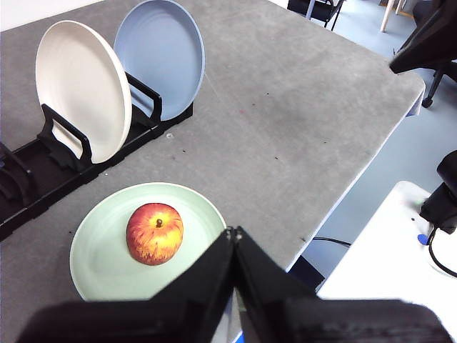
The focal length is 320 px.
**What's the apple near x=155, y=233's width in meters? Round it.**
0.07 m.

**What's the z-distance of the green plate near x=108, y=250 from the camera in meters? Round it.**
0.43 m.

